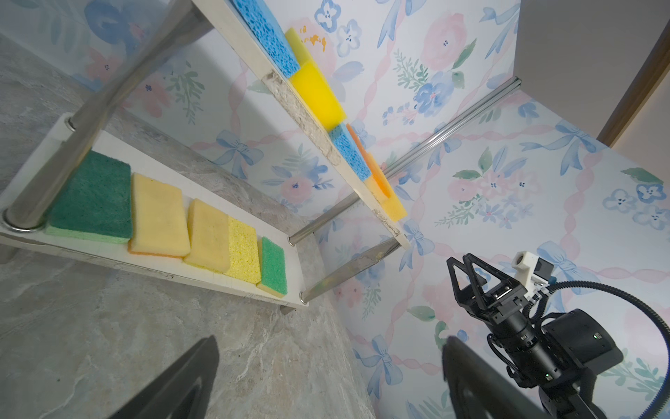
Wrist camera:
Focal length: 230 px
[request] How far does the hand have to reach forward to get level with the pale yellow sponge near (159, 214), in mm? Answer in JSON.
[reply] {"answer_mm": 244}
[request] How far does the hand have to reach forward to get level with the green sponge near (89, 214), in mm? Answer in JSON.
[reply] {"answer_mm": 179}
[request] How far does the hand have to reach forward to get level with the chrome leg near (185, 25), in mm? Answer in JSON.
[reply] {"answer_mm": 130}
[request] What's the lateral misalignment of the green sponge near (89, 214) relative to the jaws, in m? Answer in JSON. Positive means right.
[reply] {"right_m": -0.269}
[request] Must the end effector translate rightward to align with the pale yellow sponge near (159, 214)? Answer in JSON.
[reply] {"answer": false}
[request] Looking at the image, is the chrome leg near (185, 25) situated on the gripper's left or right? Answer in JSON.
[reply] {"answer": "left"}
